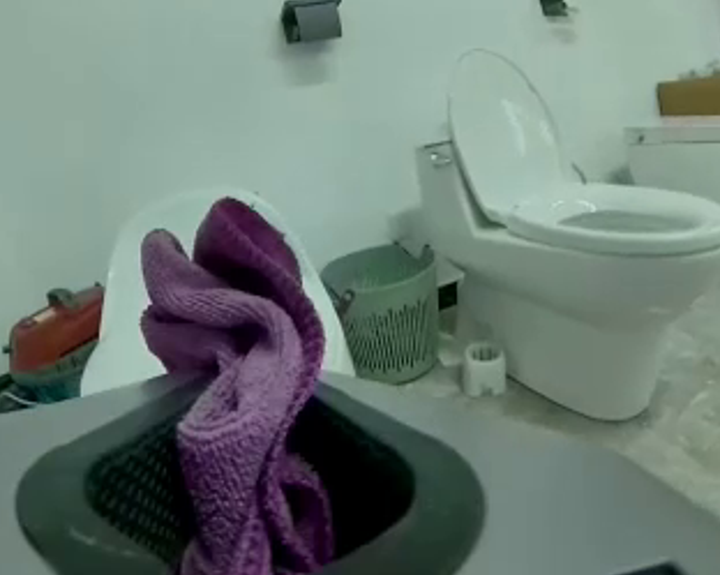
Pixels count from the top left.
Question: What's the depth to the spot at pixel [550, 45]? Answer in a sentence.
Answer: The spot at pixel [550, 45] appears at a camera distance of 1.226 m.

Question: Identify whichever of the cloth located at [236, 432] and the toilet located at [118, 285] lies farther from the camera. Answer in a sentence.
Answer: From the camera's viewpoint, the farther of the cloth located at [236, 432] and the toilet located at [118, 285] is the toilet.

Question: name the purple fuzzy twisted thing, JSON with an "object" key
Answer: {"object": "cloth"}

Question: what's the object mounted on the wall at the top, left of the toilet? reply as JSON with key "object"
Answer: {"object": "toilet paper holder"}

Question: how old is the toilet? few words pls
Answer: can't tell from a photo

Question: Please tell me the depth of the green basket located at [388, 310] as seen from the camera. Answer in a sentence.
Answer: The z-distance from the camera to the green basket located at [388, 310] is 0.902 m.

Question: If I'm looking through this camera, how far away is the spot at pixel [102, 229]? Answer in a sentence.
Answer: Looking through the camera, the spot at pixel [102, 229] is about 0.865 m away.

